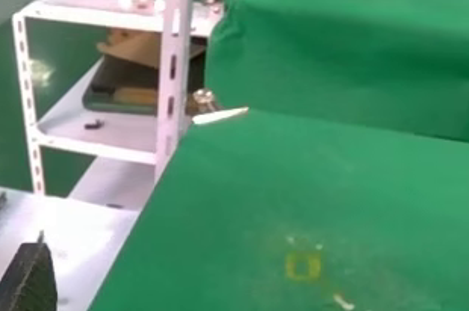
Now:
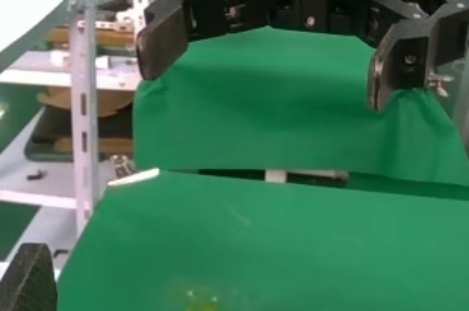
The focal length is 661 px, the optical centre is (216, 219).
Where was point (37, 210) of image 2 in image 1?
[93, 159]
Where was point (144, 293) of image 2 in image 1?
[239, 235]
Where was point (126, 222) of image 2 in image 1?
[214, 160]
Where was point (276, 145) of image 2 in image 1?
[357, 102]
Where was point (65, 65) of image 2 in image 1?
[134, 7]
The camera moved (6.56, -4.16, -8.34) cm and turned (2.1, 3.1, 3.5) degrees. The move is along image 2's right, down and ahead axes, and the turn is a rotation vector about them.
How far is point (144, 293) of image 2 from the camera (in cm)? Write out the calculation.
Match in image 1: (239, 235)
Lens distortion: small
Corrected for the turn = (239, 235) rotated by (-2.1, -3.1, -3.5) degrees = (205, 259)
Shift in x = 205 − 144 = 61 px
Pixels from centre = 205 − 216 = -11 px
Depth = (focal length × move right − pixels from centre × move ahead) / shift = (661 × 6.56 − (-11) × (-8.34)) / 61 = (4336.16 − 91.74) / 61 = 4244.42 / 61 = 69.6 cm
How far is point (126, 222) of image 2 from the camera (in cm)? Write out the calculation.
Match in image 1: (214, 160)
Lens distortion: small
Corrected for the turn = (214, 160) rotated by (-2.1, -3.1, -3.5) degrees = (175, 186)
Shift in x = 175 − 126 = 49 px
Pixels from centre = 175 − 216 = -41 px
Depth = (focal length × move right − pixels from centre × move ahead) / shift = (661 × 6.56 − (-41) × (-8.34)) / 49 = (4336.16 − 341.94) / 49 = 3994.22 / 49 = 81.5 cm
